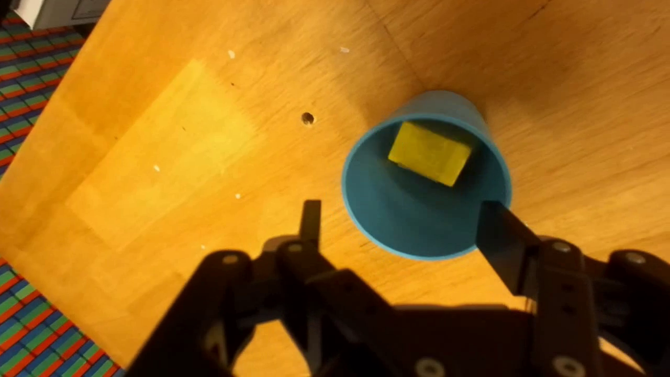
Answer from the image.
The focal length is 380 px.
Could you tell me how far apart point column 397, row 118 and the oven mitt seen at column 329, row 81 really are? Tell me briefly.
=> There isn't an oven mitt in this view.
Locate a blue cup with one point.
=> column 419, row 228
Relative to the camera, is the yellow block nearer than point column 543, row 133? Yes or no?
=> Yes.
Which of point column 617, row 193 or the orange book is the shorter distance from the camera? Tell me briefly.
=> I can't tell, because I don't see any orange book.
